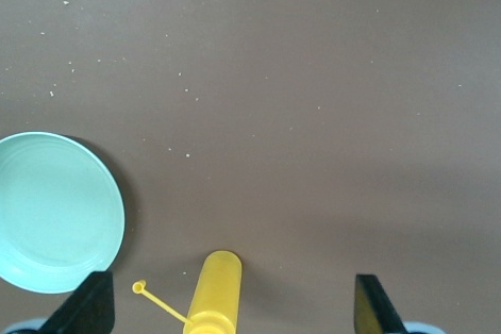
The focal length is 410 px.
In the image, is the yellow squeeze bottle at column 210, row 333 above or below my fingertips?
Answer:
Below.
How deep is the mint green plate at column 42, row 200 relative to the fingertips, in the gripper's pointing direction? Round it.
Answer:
Roughly 34 cm.
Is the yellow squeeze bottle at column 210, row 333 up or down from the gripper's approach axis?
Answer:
Down.
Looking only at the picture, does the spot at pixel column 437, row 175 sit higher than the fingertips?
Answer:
Yes.
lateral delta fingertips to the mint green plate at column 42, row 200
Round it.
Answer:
Left by 26 cm.
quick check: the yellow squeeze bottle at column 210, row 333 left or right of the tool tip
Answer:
Left.
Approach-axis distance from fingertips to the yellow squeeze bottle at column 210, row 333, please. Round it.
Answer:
Roughly 18 cm.
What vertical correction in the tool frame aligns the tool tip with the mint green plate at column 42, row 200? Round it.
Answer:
Down by 6 cm.
